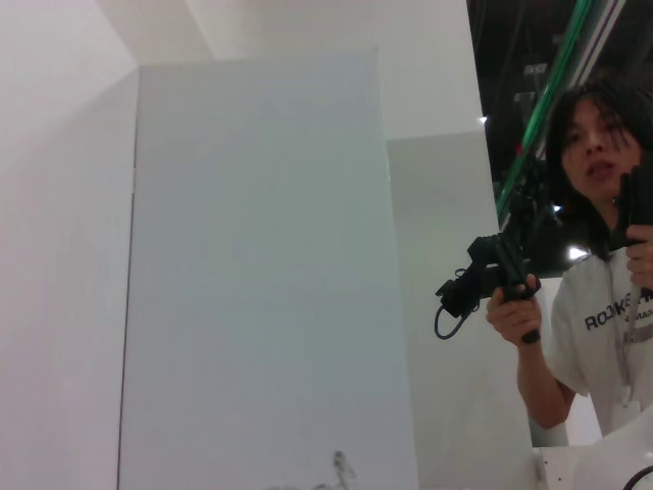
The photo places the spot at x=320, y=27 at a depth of 238.5 cm.
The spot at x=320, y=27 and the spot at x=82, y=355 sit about 191.7 cm from each other.
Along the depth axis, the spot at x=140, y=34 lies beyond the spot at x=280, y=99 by 17.5 cm.
